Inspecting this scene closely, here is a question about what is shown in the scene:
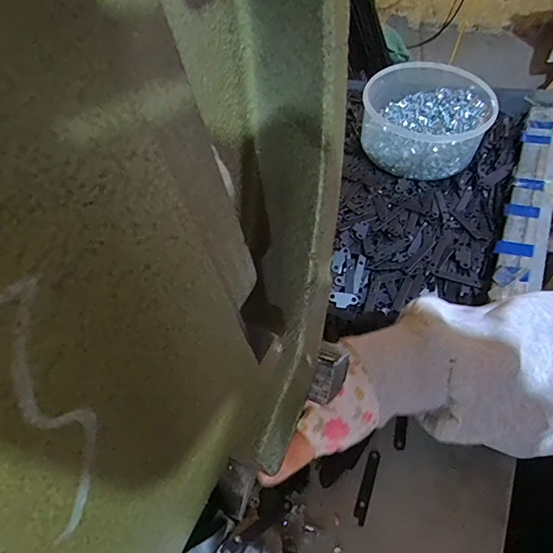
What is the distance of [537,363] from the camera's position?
0.285 m

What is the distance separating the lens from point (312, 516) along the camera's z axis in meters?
0.315

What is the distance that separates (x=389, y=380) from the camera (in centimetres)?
26.7

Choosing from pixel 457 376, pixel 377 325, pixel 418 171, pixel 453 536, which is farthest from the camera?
pixel 418 171

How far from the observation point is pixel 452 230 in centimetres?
45.8

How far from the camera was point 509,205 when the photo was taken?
453 mm

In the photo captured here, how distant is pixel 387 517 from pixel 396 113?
464mm

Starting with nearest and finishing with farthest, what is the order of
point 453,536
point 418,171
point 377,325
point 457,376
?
point 457,376 → point 453,536 → point 377,325 → point 418,171

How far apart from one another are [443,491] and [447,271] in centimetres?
20.4

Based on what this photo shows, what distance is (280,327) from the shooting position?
16.0 centimetres

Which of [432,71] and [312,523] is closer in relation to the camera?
[312,523]

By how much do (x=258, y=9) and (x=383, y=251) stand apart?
0.343 metres

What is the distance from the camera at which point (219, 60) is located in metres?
0.122

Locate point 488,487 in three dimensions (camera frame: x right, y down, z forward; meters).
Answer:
(0.155, 0.154, 0.309)

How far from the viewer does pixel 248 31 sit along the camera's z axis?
0.416ft

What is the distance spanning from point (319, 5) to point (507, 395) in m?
0.262

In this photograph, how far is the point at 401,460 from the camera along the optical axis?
1.087 feet

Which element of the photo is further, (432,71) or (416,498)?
(432,71)

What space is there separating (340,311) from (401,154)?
0.732 ft

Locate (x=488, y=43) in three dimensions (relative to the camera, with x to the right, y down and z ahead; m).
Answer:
(1.113, -1.227, 2.225)

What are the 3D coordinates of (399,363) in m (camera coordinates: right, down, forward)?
(0.079, 0.056, 0.271)

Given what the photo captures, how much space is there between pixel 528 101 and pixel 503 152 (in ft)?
0.326

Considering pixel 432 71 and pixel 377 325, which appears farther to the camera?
pixel 432 71
